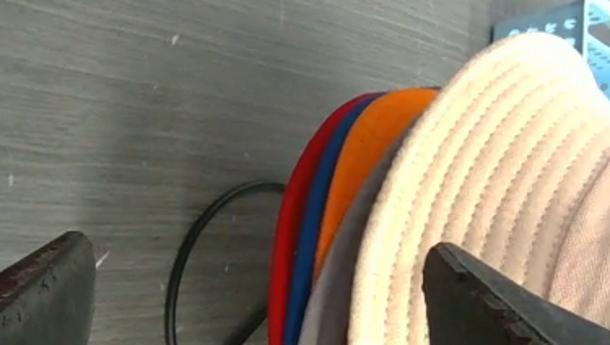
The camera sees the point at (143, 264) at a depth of 33.7 centimeters.
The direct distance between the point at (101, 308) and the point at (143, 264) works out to 3.0 centimeters.
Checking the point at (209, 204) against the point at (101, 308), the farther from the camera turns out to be the point at (209, 204).
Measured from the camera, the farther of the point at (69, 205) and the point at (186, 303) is the point at (186, 303).
